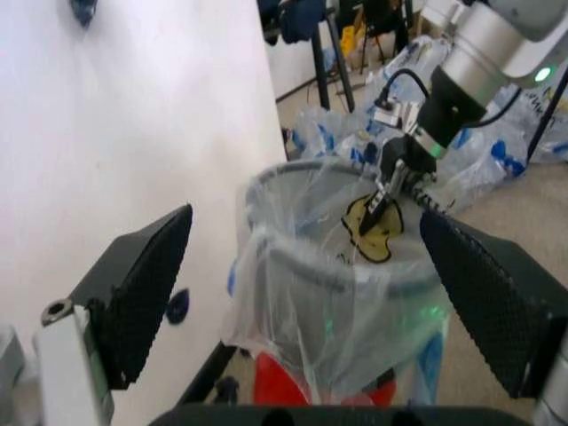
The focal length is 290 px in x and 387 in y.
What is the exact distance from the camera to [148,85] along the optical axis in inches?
21.32

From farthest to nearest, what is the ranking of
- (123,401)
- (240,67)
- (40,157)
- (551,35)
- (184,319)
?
1. (240,67)
2. (184,319)
3. (123,401)
4. (40,157)
5. (551,35)

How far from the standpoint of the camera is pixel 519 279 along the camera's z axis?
0.079m

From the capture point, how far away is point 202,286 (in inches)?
25.44

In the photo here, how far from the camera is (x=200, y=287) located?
63.9 centimetres

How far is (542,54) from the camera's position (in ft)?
1.035

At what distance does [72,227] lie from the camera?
1.418 ft

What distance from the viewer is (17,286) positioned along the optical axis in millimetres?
379

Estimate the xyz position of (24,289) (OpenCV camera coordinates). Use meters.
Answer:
(-0.347, 0.075, 0.385)

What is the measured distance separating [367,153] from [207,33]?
0.695 meters

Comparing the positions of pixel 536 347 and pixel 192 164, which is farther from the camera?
pixel 192 164

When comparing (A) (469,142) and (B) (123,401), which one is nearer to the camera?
(B) (123,401)

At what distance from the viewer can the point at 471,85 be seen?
346mm

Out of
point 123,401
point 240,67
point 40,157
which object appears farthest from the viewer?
point 240,67

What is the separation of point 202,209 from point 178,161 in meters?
0.098

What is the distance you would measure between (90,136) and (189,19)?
0.986ft

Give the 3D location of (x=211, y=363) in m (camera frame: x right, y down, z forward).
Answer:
(-0.160, 0.253, 0.656)

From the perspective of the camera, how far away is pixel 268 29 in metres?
1.238

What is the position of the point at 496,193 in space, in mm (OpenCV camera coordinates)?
(690, -54, 922)

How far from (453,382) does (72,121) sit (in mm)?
721

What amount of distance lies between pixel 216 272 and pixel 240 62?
0.421 meters

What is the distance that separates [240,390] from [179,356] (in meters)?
0.143
